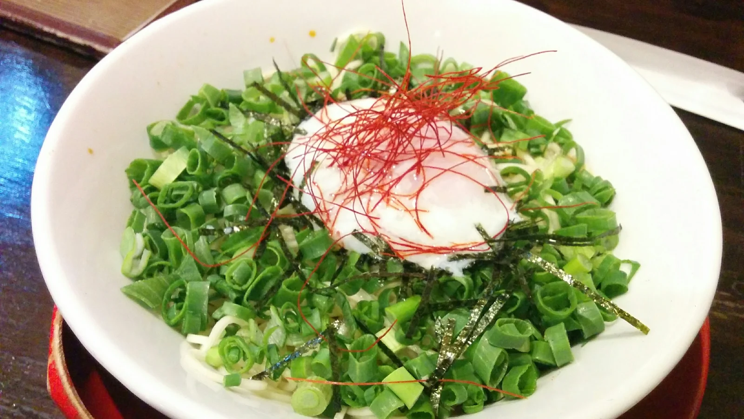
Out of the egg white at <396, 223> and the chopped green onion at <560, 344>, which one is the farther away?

Of the egg white at <396, 223> and the chopped green onion at <560, 344>, the one farther from the camera is the egg white.

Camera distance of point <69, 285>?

The depth of point <69, 285> is 13.4 centimetres.

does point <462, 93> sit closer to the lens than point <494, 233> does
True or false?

false

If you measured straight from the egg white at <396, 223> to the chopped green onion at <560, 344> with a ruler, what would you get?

The distance of the egg white at <396, 223> from the chopped green onion at <560, 344> is about 5.3 centimetres.

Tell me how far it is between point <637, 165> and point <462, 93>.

The Euclidean distance from point <637, 165> to point <462, 93> measures 5.7 centimetres.

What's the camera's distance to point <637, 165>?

Point <637, 165> is at a depth of 17.1 centimetres.

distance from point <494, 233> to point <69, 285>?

The vector from point <494, 233> to point <69, 285> has a length of 10.8 centimetres.

